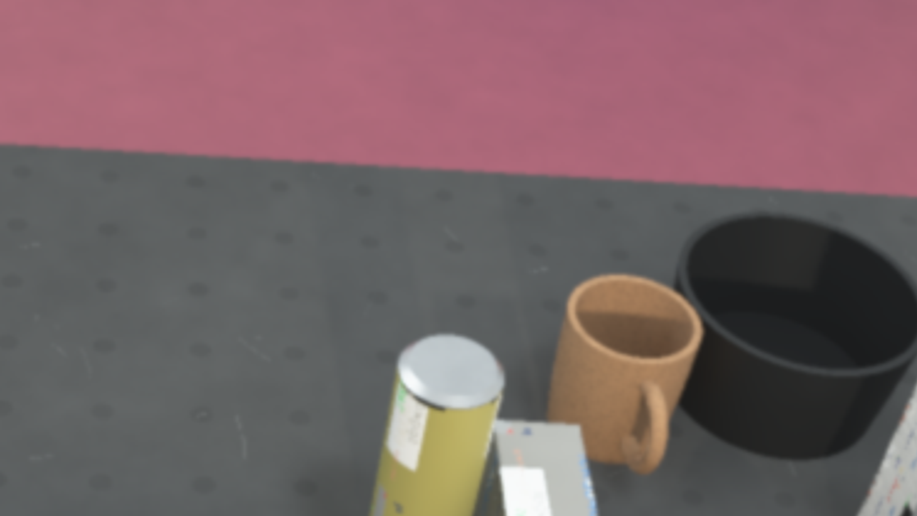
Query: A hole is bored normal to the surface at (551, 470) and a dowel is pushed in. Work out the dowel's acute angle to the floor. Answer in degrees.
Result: 90 degrees
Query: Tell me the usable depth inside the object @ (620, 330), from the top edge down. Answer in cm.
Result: 8 centimeters
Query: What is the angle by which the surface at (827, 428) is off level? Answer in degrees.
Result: 82 degrees
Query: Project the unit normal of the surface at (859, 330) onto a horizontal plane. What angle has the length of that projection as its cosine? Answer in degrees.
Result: 8 degrees
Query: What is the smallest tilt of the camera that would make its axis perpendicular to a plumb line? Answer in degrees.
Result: 37 degrees
